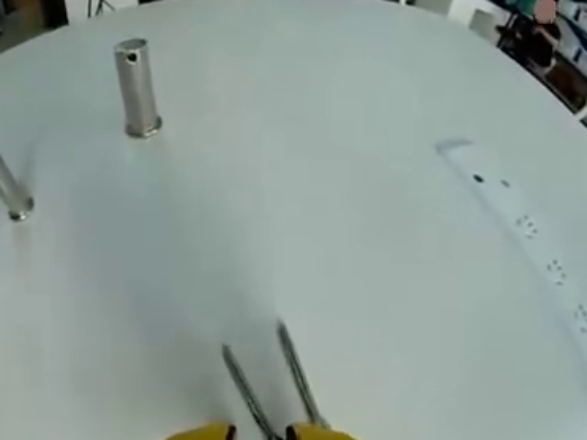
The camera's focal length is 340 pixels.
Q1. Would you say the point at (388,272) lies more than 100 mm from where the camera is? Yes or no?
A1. Yes

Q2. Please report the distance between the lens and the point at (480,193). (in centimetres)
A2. Somewhere near 22.9 cm.

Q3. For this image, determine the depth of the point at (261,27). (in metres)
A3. Close to 0.355 m.

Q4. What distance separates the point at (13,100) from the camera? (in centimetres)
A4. Estimated at 22.6 cm.

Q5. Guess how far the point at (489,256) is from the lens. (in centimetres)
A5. I'd say 19.2 cm.

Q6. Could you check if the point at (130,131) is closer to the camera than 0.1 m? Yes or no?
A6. No

